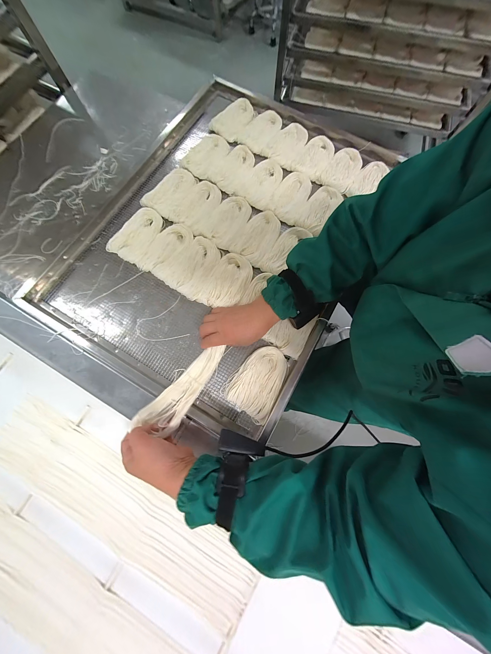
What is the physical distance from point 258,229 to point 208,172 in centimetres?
21.0

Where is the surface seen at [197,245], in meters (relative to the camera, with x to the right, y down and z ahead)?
(-0.110, -0.190, 0.509)

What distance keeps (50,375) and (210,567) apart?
0.450 metres

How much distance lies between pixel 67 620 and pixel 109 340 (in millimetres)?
449

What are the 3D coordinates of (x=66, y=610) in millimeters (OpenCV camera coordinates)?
(-285, 451, 349)

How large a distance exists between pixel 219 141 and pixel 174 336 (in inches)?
21.42

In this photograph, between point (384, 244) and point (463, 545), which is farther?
point (384, 244)

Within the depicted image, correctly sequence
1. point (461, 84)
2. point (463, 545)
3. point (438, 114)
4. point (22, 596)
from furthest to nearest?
point (438, 114) → point (461, 84) → point (22, 596) → point (463, 545)

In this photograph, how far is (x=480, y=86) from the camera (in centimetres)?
91.2

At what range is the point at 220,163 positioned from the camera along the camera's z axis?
578 mm

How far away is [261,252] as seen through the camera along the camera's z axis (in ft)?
1.664

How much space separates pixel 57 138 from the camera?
0.582 m

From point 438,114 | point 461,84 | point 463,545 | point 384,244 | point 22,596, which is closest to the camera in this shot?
point 463,545

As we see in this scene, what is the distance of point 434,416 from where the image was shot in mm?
189

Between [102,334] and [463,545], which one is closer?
[463,545]

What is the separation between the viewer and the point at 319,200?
21.25 inches

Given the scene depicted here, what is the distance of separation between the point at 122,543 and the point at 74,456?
0.167m

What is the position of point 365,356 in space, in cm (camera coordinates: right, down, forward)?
(17.2, 4.2, 31.4)

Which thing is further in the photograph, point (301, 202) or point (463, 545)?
point (301, 202)

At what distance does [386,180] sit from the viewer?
296 mm

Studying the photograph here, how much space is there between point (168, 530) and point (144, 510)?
0.053 metres

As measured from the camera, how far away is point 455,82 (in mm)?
934

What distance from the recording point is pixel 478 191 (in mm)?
193
